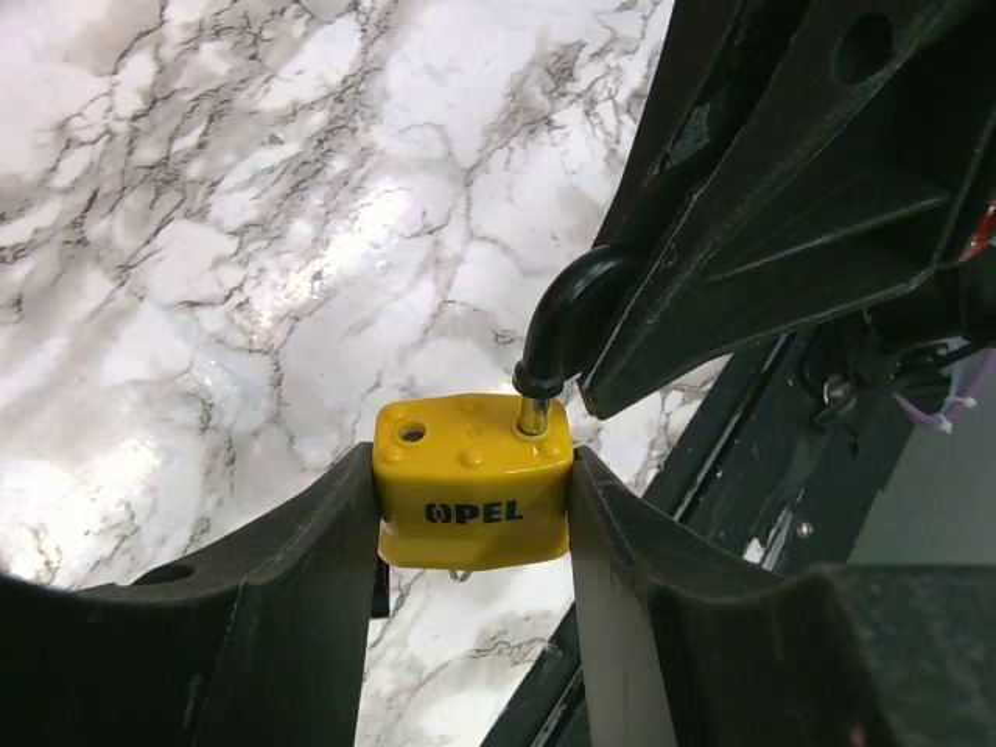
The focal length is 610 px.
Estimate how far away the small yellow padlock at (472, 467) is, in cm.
14.2
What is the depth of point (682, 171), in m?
0.12
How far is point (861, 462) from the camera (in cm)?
43.1
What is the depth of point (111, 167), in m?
0.27
